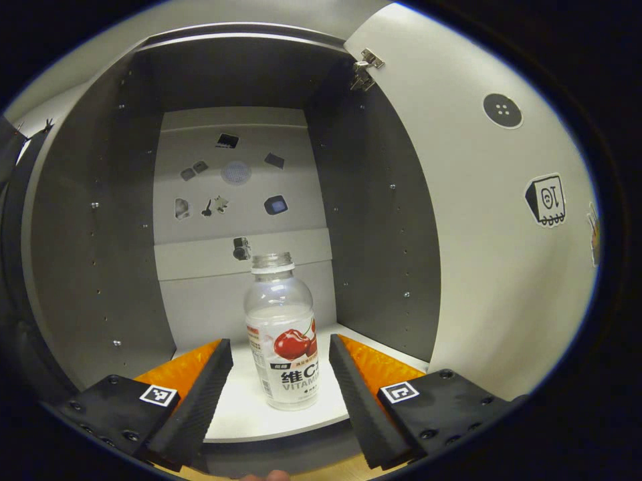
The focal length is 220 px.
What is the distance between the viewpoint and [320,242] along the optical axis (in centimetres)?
42.6

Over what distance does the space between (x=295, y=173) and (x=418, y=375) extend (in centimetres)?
44.9

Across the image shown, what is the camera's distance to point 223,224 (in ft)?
1.178

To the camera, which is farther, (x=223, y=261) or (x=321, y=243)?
(x=321, y=243)

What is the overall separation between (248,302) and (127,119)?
1.089ft

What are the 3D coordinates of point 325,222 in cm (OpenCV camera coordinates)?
(1.0, -4.4, 44.8)

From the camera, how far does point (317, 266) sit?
0.421m

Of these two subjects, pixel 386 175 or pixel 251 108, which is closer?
pixel 386 175

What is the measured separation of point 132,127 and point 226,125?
24.8 cm

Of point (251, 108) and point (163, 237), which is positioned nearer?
point (163, 237)

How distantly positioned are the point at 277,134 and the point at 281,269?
1.376ft

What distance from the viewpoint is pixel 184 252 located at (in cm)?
31.6

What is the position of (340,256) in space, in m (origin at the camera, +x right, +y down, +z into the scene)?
(0.038, 0.035, 0.404)

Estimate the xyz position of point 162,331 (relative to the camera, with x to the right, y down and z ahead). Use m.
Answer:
(-0.261, 0.183, 0.259)

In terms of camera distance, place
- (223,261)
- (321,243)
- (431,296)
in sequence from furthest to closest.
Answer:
1. (321,243)
2. (223,261)
3. (431,296)

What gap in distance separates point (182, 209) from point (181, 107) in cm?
31.8

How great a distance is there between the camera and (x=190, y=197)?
13.49 inches

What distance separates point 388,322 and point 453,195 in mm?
218

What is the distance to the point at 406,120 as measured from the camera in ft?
0.687

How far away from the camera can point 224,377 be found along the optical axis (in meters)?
0.105

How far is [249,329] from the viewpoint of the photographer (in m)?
0.161

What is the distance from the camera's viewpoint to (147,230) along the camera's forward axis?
0.277 metres

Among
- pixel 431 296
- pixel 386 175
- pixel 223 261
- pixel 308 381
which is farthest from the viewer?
pixel 223 261
